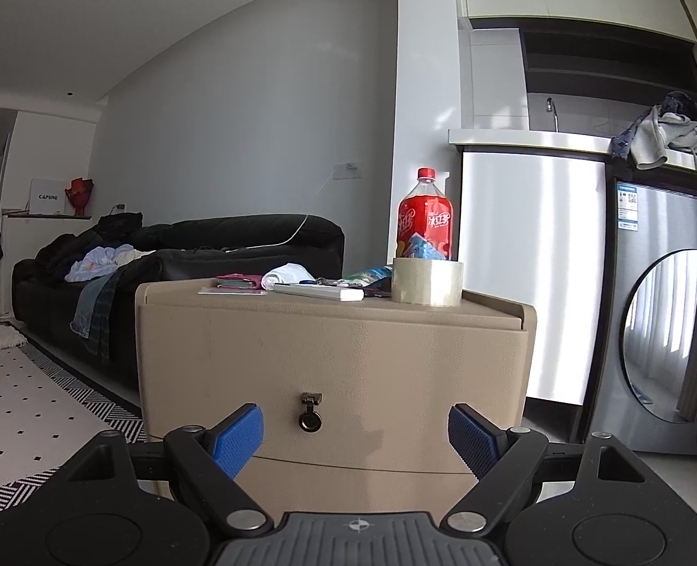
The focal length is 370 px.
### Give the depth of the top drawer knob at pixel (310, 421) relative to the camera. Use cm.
It's about 33.4cm away.

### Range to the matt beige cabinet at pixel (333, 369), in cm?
It's about 34.2cm away.

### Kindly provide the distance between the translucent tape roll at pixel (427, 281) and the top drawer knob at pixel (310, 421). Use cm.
Around 20.4cm.

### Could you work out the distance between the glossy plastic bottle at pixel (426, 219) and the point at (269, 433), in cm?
It's about 38.4cm.

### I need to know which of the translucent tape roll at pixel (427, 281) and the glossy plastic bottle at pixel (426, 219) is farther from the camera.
The glossy plastic bottle sits farther back.

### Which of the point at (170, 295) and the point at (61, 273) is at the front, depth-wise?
The point at (170, 295) sits closer.

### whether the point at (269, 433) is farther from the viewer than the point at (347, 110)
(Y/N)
N

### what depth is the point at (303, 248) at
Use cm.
157.9cm or so.

